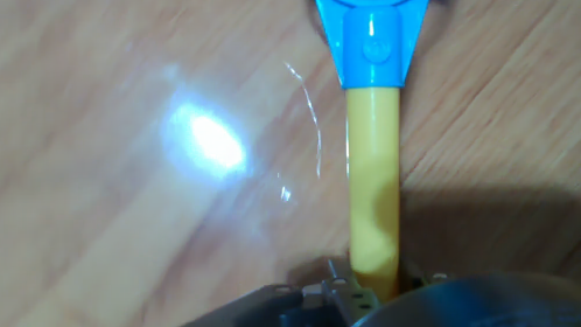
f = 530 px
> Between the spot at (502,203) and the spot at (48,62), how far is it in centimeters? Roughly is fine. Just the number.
26
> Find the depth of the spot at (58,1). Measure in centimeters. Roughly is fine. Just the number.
29
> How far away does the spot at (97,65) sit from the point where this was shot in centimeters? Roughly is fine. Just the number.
29
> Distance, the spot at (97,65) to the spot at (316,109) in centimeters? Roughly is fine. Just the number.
12
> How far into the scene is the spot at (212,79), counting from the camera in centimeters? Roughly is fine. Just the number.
29
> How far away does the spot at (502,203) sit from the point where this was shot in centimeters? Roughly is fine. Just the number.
29
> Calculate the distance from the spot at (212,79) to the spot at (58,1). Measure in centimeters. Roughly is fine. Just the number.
9
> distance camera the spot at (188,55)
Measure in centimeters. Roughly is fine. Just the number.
29
